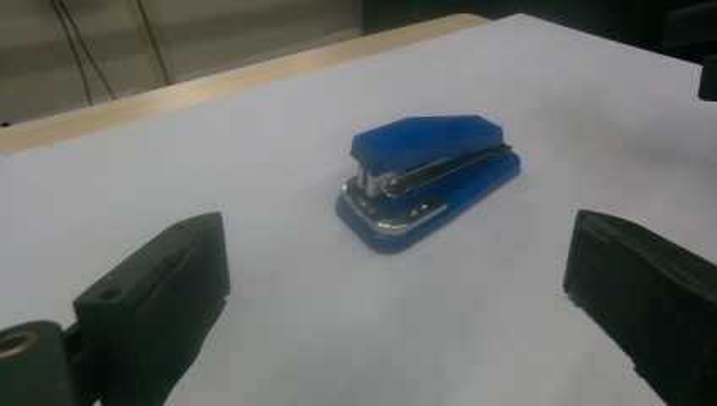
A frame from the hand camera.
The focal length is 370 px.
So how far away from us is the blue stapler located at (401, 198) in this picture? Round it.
0.22 m
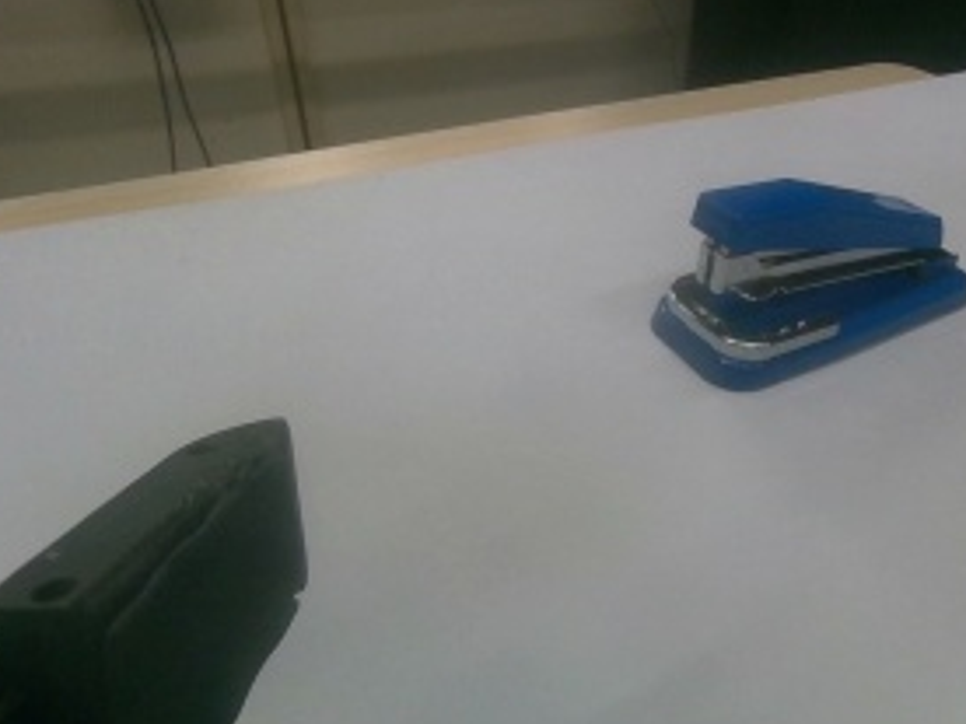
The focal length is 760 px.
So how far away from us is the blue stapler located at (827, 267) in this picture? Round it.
0.28 m
